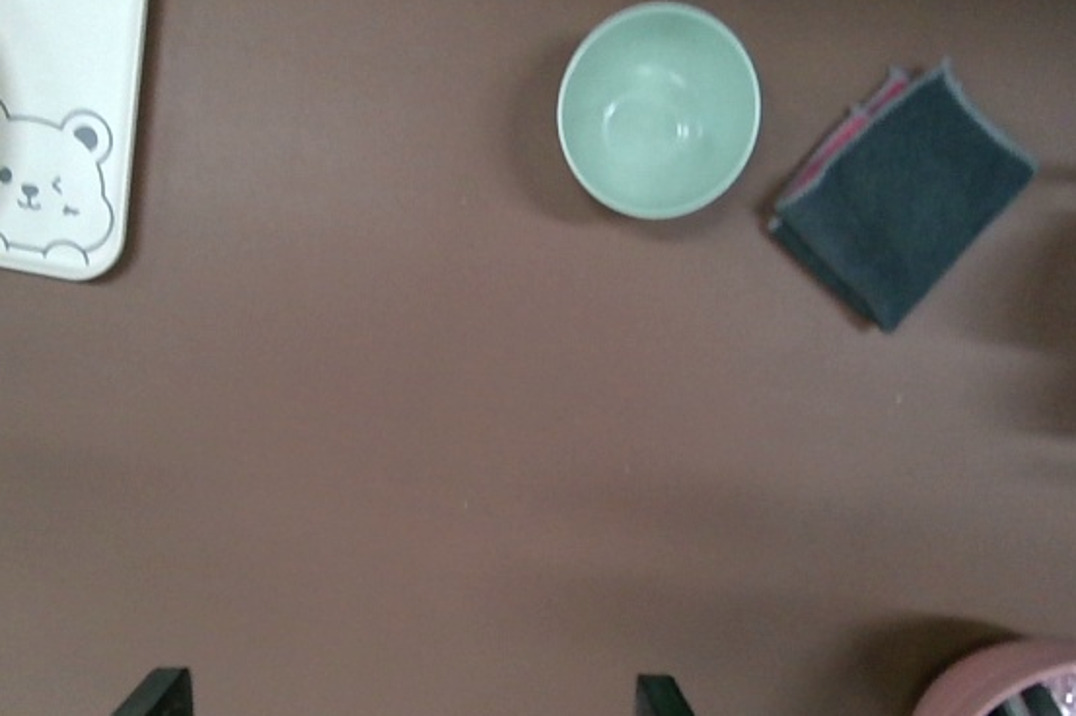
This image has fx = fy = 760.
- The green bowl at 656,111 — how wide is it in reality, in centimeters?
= 12
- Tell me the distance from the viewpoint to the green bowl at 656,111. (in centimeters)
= 48
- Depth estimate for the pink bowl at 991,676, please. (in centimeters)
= 48
